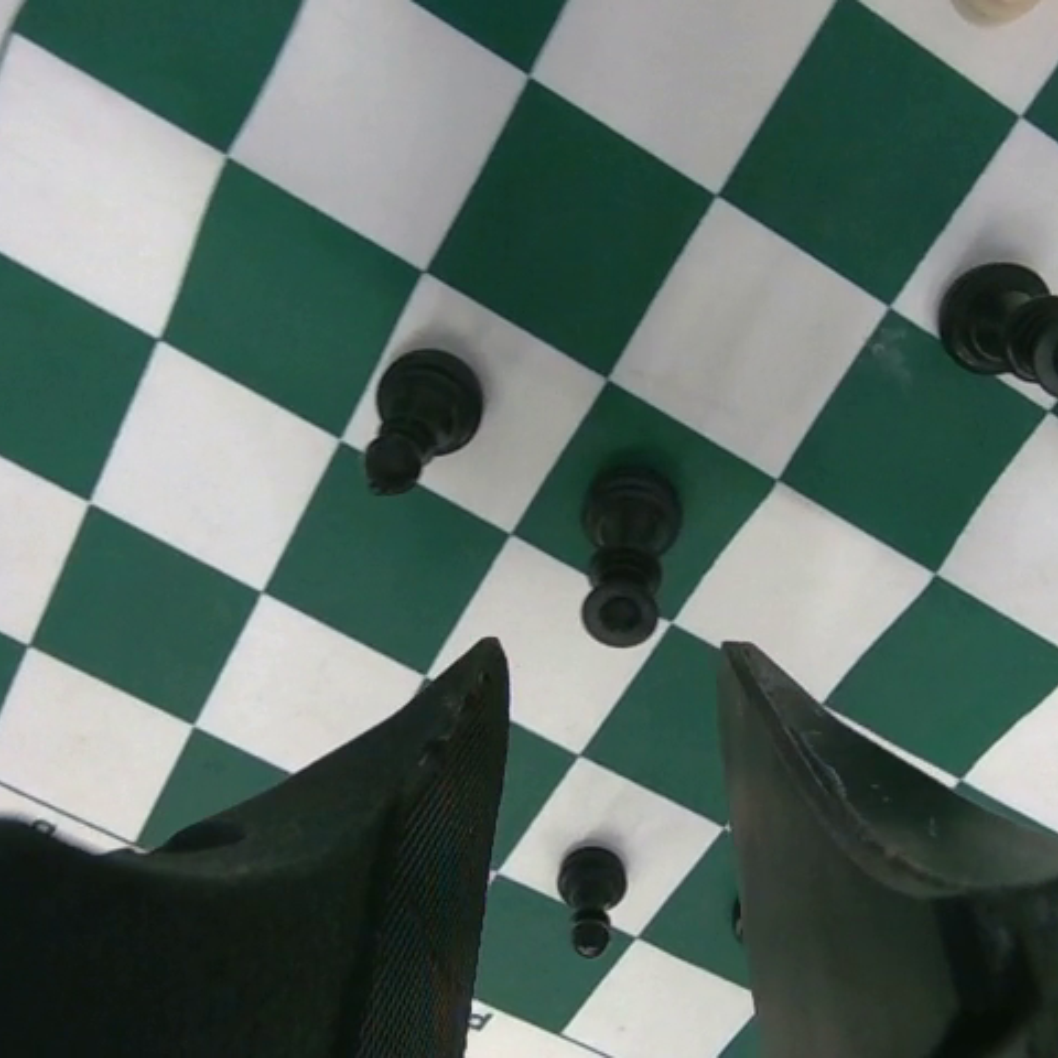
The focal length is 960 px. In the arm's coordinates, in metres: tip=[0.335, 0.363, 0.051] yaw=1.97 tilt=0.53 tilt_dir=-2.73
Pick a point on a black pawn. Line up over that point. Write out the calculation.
Black pawn: at (591, 889)
Spot straight below the gripper: (614, 647)
Offset right in the image ≈ -0.007 m
Offset up in the image ≈ -0.075 m
Image right, in the arm's axes = (cos(yaw), sin(yaw)) = (cos(1.97), sin(1.97)) = (-0.389, 0.921)
Image up, in the arm's axes = (-sin(yaw), cos(yaw)) = (-0.921, -0.389)
Move = offset right × image right + offset up × image up = -0.007 × (-0.389, 0.921) + (-0.075) × (-0.921, -0.389) = (0.072, 0.023) m
Goal = tip + move = (0.335, 0.363) + (0.072, 0.023) = (0.407, 0.386) m
Distance to move = √(0.072² + 0.023²) = 0.076 m
Already lined up (within 0.02 m)? 0.076 ≥ 0.02, so no
